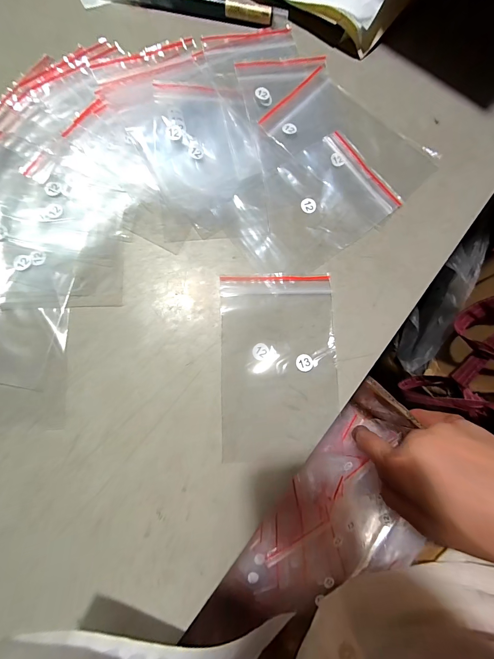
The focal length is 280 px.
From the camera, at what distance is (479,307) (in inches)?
18.60

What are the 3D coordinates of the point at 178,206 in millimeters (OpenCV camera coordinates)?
(-42, -77, 174)

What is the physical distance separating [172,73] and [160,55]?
0.058 feet

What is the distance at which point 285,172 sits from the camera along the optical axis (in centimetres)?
18.5

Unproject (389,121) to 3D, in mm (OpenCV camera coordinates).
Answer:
(101, -148, 198)

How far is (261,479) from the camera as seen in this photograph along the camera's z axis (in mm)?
154

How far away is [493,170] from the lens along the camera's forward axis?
19.6 cm

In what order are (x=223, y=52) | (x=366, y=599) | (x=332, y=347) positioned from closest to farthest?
1. (x=332, y=347)
2. (x=223, y=52)
3. (x=366, y=599)

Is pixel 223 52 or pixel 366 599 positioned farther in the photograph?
pixel 366 599

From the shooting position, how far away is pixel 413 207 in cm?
18.8

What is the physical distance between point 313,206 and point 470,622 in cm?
31.1

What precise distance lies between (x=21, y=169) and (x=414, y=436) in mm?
323

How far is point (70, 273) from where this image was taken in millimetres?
168

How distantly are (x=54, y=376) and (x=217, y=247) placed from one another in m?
0.121

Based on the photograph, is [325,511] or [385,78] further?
[325,511]

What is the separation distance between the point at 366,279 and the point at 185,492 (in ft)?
0.545

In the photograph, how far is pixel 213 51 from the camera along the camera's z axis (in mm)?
197

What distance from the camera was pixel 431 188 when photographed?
0.193m

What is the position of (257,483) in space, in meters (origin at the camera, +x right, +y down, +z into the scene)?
(0.006, 0.085, 0.153)

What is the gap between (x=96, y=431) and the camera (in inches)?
6.12

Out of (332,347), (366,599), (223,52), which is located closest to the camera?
(332,347)

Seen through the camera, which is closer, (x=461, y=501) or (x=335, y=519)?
(x=461, y=501)

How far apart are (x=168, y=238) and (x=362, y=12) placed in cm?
20.3
